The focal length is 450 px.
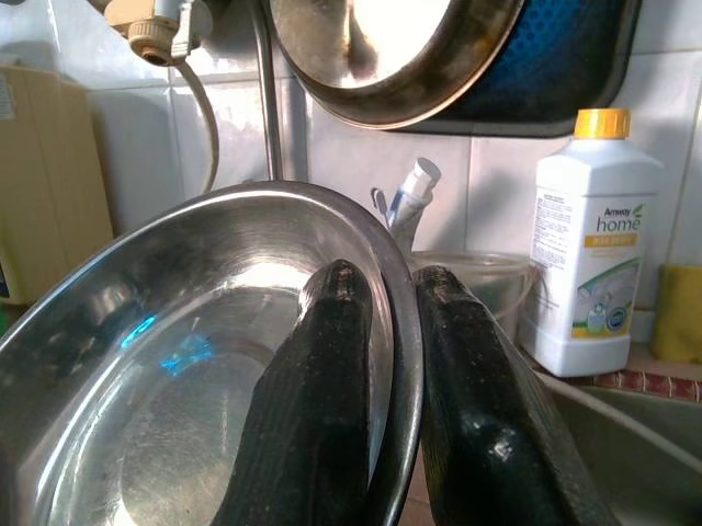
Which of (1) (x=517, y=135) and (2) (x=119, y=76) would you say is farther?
(2) (x=119, y=76)

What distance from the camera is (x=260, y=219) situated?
161mm

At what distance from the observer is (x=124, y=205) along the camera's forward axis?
25.78 inches

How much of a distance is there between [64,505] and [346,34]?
0.404m

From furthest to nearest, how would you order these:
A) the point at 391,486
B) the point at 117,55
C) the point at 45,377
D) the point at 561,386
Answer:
the point at 117,55 > the point at 561,386 > the point at 45,377 > the point at 391,486

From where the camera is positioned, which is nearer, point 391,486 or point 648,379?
point 391,486

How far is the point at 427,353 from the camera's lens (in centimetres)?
7.8

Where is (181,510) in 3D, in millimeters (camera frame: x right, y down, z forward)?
(-48, 73, 124)

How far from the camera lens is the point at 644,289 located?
1.435ft

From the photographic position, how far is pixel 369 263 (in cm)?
11.0

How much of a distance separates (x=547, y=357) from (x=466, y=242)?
5.95 inches

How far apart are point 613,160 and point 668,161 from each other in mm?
114

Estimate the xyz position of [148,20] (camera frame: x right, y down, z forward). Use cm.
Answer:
(-14.9, -17.3, 32.2)

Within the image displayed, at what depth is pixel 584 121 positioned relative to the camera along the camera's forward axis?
36.3 cm

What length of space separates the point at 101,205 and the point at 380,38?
0.464m

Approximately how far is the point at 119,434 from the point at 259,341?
0.203 feet

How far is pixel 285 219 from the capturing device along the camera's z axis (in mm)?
154

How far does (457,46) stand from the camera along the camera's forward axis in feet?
1.215

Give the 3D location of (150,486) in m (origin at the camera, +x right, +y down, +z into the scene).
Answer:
(-0.063, 0.072, 0.137)

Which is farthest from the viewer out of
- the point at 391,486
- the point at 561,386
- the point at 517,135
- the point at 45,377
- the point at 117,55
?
the point at 117,55

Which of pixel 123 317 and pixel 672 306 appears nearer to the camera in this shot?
pixel 123 317

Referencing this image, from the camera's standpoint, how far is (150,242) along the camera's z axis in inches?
7.04

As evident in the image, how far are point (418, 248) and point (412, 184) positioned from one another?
0.115m
